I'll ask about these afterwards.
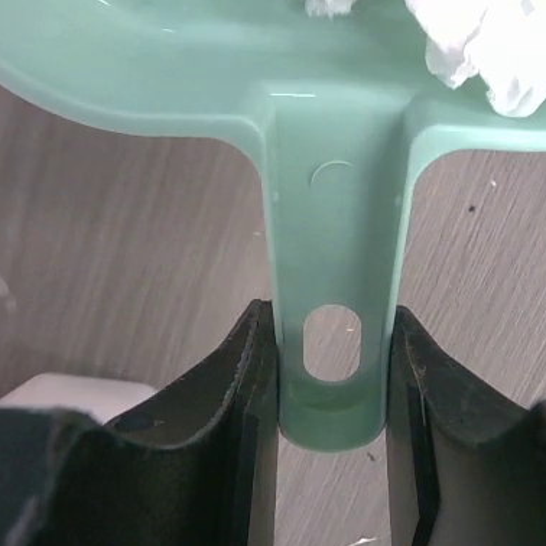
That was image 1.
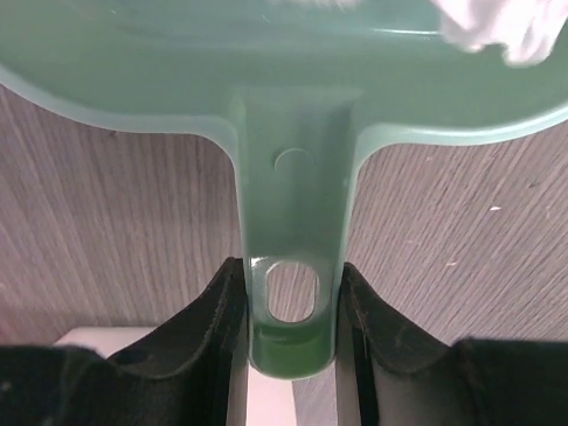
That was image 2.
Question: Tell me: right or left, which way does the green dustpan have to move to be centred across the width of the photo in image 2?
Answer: right

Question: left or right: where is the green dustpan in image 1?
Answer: left

